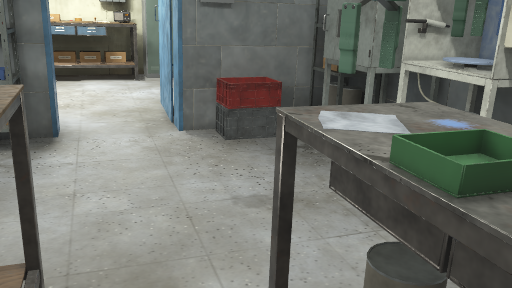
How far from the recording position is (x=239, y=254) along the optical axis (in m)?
2.113

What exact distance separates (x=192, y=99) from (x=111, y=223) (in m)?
1.984

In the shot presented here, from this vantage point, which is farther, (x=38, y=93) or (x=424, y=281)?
(x=38, y=93)

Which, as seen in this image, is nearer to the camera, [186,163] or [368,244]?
[368,244]

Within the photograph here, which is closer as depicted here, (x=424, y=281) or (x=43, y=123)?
(x=424, y=281)

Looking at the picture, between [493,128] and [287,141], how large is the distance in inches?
19.14

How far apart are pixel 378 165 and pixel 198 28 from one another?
347.8 centimetres

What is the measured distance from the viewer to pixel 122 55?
23.106 feet

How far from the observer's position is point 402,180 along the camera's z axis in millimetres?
711

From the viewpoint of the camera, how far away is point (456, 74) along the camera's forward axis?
2.367 meters

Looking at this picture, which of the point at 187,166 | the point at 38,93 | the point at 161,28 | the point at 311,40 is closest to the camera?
the point at 187,166

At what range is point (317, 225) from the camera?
243.2 centimetres

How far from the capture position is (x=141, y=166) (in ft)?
10.602

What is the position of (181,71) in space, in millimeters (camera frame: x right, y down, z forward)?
(-666, -648, 4052)

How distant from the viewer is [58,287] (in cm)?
181.6

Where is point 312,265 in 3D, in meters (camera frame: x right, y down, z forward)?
(0.255, 0.548, 2.044)

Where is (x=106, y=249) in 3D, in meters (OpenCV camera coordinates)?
(-0.697, 0.492, 2.113)

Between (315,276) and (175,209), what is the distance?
954mm

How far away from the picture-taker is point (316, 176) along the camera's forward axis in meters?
3.164

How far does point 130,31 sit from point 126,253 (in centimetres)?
595.2

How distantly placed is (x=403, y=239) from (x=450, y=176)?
10.86 inches

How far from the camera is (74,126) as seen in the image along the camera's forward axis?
4225 mm

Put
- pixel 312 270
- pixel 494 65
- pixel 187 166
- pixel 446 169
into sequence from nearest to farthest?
pixel 446 169 < pixel 312 270 < pixel 494 65 < pixel 187 166
